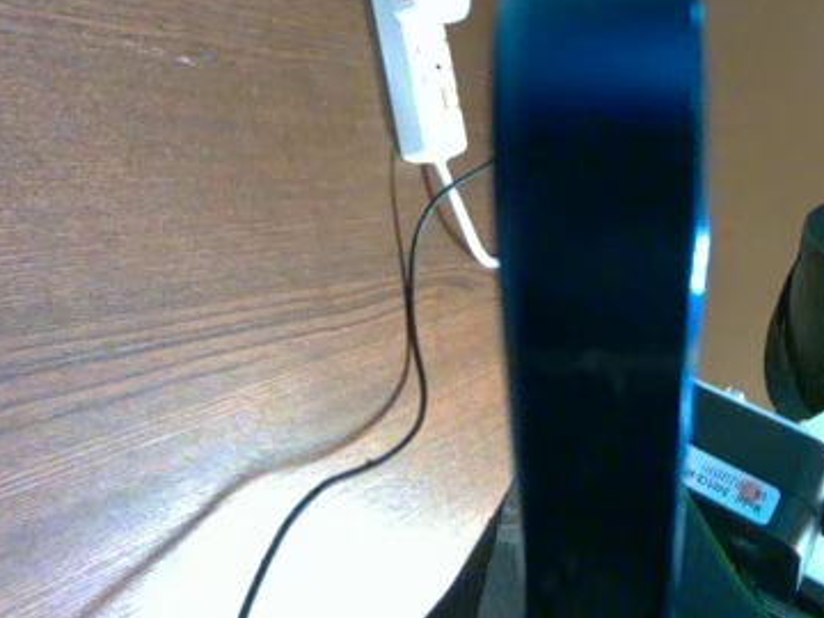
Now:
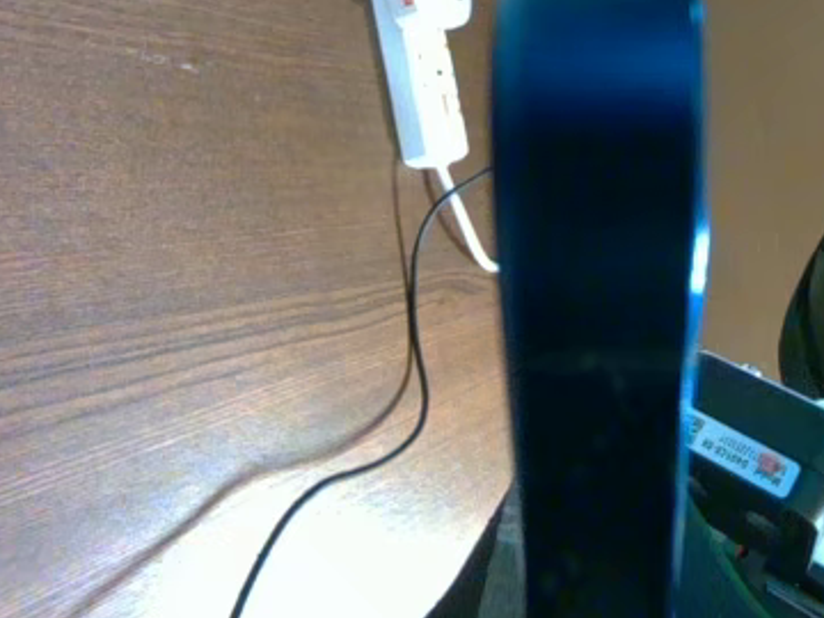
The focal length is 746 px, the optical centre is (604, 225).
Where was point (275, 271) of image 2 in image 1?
[273, 265]
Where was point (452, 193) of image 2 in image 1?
[450, 188]
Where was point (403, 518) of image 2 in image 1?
[401, 514]
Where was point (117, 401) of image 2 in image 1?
[114, 396]
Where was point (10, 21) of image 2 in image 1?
[5, 13]
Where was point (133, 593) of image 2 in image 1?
[130, 589]
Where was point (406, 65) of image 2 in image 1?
[405, 59]
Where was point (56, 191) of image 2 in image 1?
[51, 184]
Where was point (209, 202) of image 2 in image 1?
[206, 196]
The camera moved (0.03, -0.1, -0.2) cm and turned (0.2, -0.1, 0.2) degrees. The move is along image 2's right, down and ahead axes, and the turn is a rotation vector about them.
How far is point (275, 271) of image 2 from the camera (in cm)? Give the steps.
Same point in image 1: (273, 265)
Lens distortion: small
Without the rotation = (273, 265) rotated by (-0.2, 0.1, -0.2) degrees = (275, 269)
Parallax in y = 269 - 271 = -2 px, too small to triangulate
Estimated depth ~ 43.5 cm
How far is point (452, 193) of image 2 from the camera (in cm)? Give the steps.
Same point in image 1: (450, 188)
Lens distortion: small
Without the rotation = (450, 188) rotated by (-0.2, 0.1, -0.2) degrees = (451, 191)
Parallax in y = 191 - 193 = -2 px, too small to triangulate
Estimated depth ~ 58.8 cm
